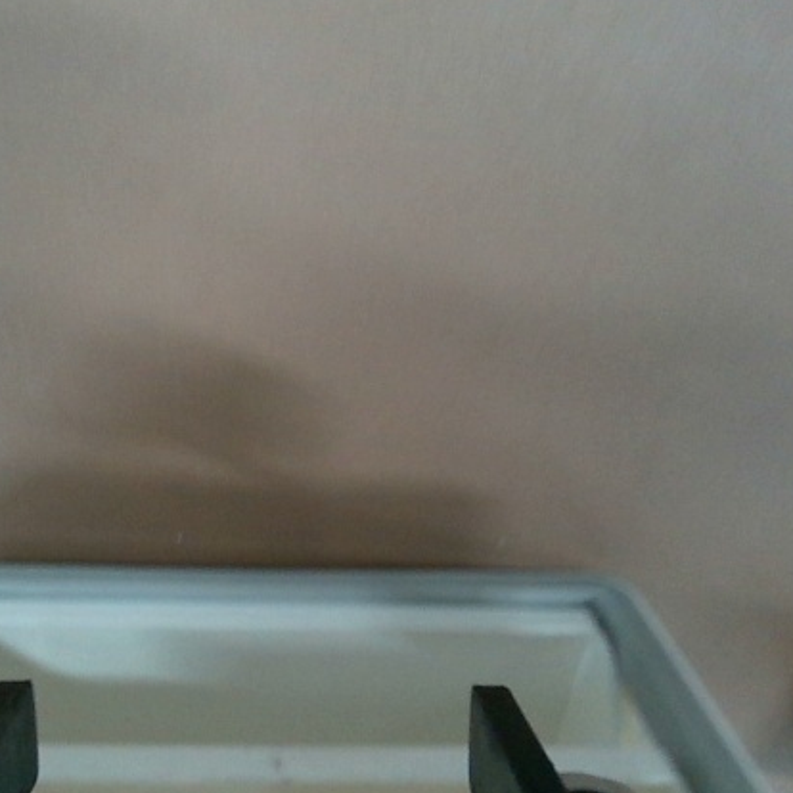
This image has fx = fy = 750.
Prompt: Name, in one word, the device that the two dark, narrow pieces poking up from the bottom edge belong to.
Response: Gripper

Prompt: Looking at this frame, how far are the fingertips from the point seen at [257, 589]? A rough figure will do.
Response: 12 centimeters

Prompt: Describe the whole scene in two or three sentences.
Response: A plain brownish-grey surface with soft shadows fills most of the view. Along the bottom is part of a pale, hollow object with a grey rim and a rounded corner, and the dark tips of the gripper's fingers are in front of it. The picture is somewhat blurry.

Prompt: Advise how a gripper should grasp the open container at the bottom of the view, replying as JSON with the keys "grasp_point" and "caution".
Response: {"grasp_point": "a straight section of the rim, with one finger inside and one outside", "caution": "avoid the rounded corner and keep it level in case something is inside"}

